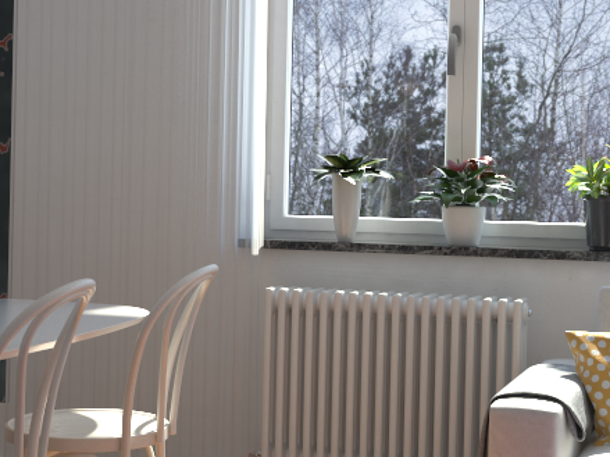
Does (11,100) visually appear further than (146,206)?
Yes

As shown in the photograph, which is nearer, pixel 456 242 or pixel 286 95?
pixel 456 242

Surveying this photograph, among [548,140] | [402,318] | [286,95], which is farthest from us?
[286,95]

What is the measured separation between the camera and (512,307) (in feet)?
12.9

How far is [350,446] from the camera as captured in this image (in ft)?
13.4

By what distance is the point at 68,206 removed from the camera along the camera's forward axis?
180 inches

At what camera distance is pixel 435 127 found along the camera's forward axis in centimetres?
445

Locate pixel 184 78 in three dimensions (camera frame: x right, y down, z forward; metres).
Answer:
(-0.44, -0.54, 4.43)

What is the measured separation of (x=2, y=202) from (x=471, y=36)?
1902 millimetres

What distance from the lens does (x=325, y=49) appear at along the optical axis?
180 inches

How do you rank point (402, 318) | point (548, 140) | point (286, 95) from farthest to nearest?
point (286, 95) → point (548, 140) → point (402, 318)

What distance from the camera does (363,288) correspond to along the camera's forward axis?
4.28m

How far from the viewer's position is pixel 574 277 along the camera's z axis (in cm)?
405

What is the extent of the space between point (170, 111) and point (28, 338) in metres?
2.21

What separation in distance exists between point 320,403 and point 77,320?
169 cm

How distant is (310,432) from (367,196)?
3.02ft

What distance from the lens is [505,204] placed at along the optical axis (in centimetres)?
437

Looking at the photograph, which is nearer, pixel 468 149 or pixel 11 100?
pixel 468 149

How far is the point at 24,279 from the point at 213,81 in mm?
1055

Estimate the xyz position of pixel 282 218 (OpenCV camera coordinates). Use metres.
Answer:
(-0.08, -0.04, 4.60)

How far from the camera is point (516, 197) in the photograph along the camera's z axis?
172 inches

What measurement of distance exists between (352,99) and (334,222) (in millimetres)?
511

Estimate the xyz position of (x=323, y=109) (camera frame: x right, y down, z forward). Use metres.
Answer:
(0.07, -0.45, 4.58)
